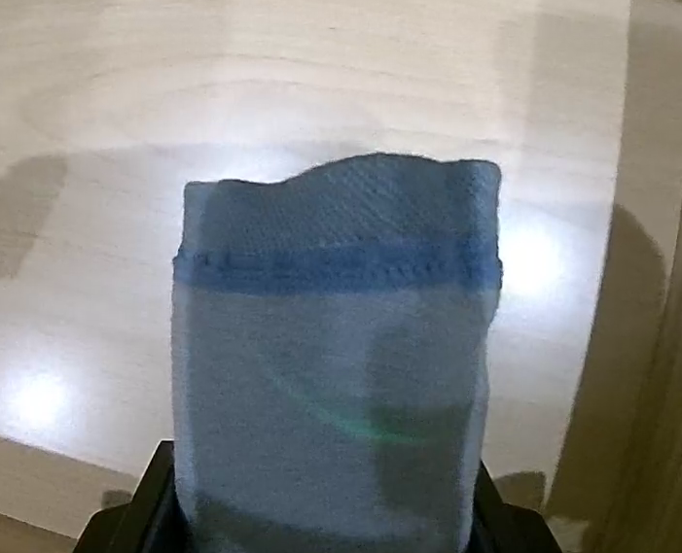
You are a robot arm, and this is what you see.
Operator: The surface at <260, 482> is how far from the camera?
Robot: ~77 millimeters.
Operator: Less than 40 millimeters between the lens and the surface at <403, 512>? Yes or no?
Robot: No.
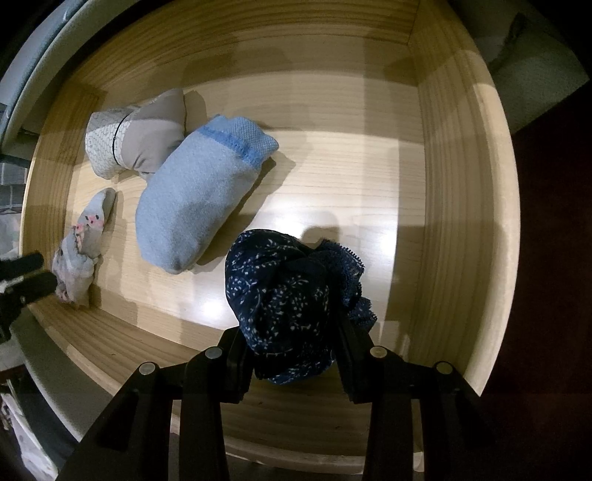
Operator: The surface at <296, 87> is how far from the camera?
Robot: ~139 millimeters.
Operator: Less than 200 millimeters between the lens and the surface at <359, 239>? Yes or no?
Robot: Yes.
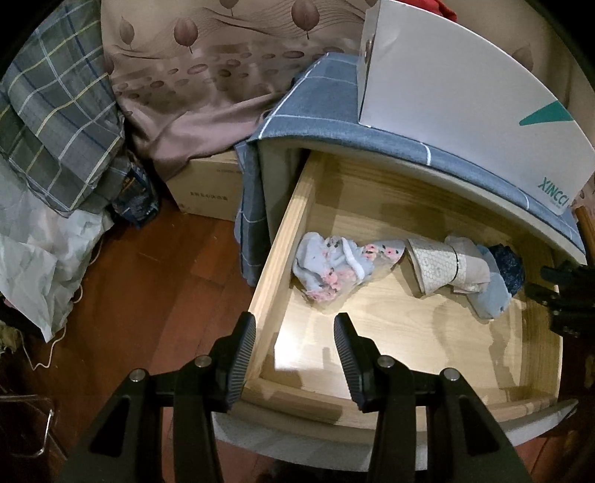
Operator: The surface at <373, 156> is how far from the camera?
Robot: ~145 millimeters.
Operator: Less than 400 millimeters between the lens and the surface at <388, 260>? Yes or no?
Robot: Yes.
